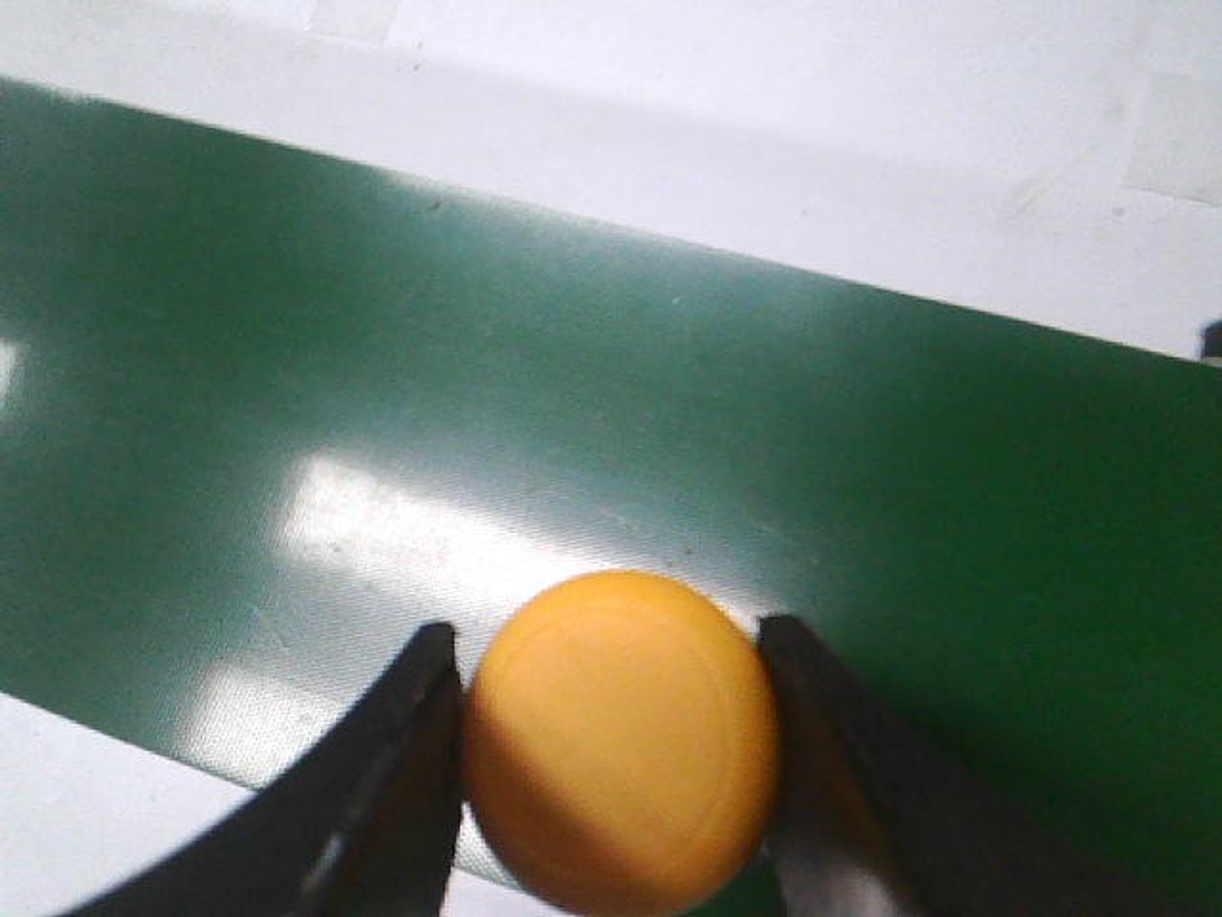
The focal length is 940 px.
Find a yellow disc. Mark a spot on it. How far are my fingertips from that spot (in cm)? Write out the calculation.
Where the fingertips would meet: pixel (629, 694), depth ≈ 11.7 cm
Yellow disc: pixel (621, 746), depth ≈ 9.6 cm
Ahead = object depth − fingertip depth = 9.6 − 11.7 = -2.1 cm
Right of the fingertips ≈ -0.1 cm
Down from the fingertips ≈ 0.0 cm
Total distance = √(ahead² + right² + down²) = √((-2.1)² + (-0.1)² + 0.0²) = 2.1 cm
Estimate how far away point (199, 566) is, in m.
0.226
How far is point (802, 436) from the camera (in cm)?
21.1
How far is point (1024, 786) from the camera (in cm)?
18.9
